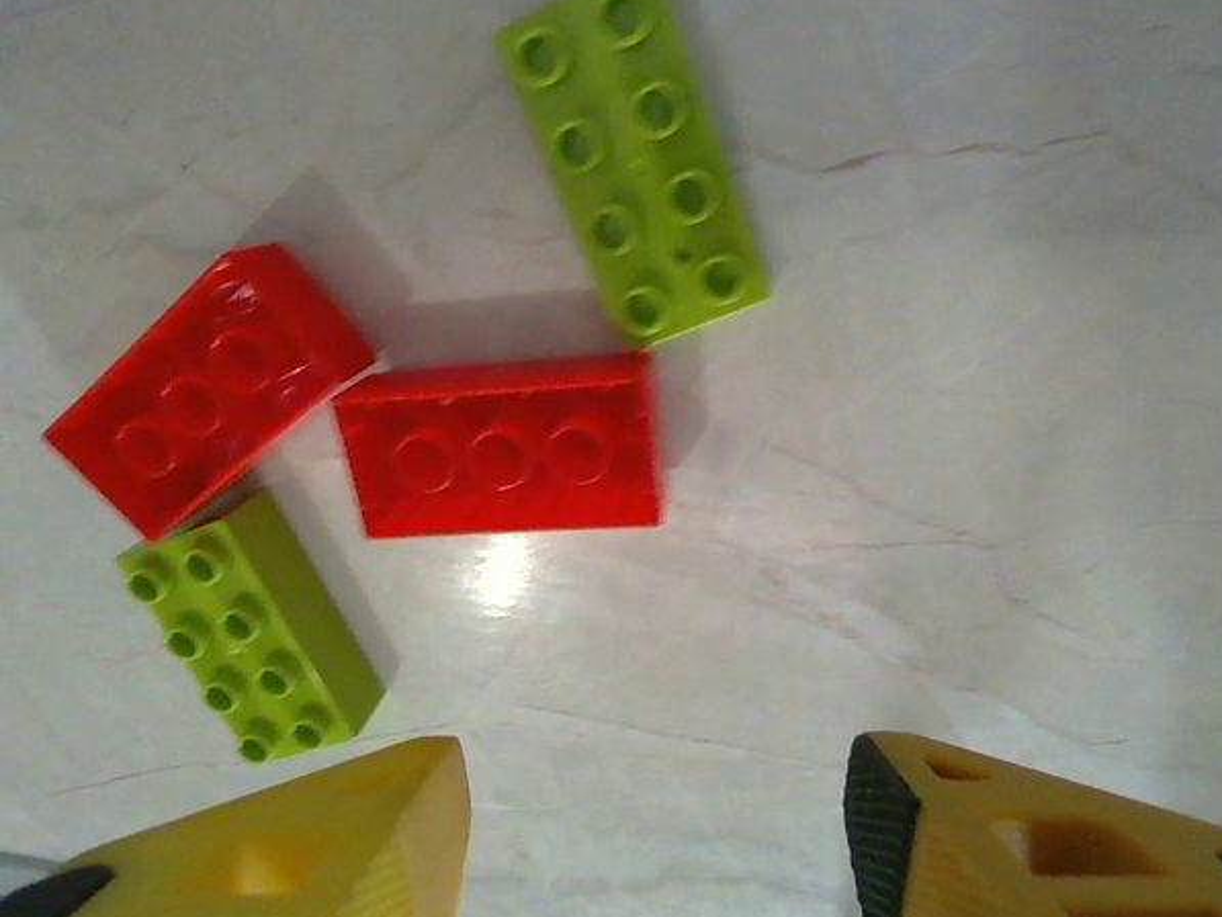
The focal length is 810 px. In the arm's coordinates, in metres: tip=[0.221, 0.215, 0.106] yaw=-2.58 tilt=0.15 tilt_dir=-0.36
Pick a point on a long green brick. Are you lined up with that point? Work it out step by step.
Long green brick: pixel (633, 156)
Going straight down, the gripper lands at: (693, 489)
Gap right in the image ≈ -0.010 m
Gap up in the image ≈ 0.070 m
Image right, in the arm's axes = (cos(yaw), sin(yaw)) = (cos(-2.58), sin(-2.58)) = (-0.846, -0.533)
Image up, in the arm's axes = (-sin(yaw), cos(yaw)) = (0.533, -0.846)
Move = gap right × image right + gap up × image up = -0.010 × (-0.846, -0.533) + 0.070 × (0.533, -0.846) = (0.046, -0.054) m
Goal = tip + move = (0.221, 0.215) + (0.046, -0.054) = (0.267, 0.161) m
Length of the move = √(0.046² + (-0.054)²) = 0.071 m
Lined up (within 0.02 m)? 0.071 ≥ 0.02, so no
